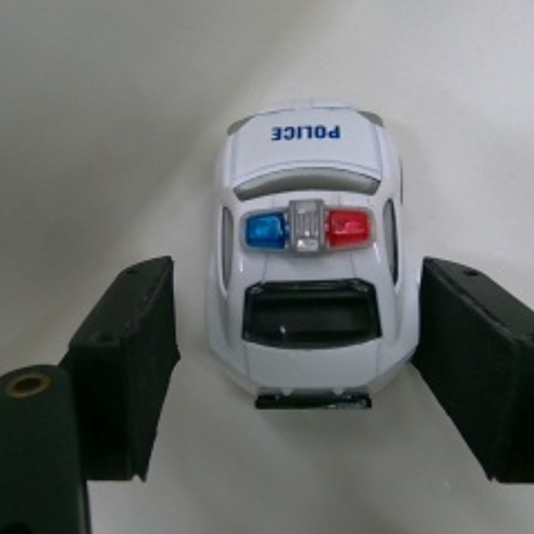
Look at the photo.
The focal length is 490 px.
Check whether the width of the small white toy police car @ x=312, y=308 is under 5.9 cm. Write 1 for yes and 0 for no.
1

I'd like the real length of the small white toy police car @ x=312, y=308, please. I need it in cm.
5.7 cm

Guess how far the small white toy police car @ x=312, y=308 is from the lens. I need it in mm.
83 mm

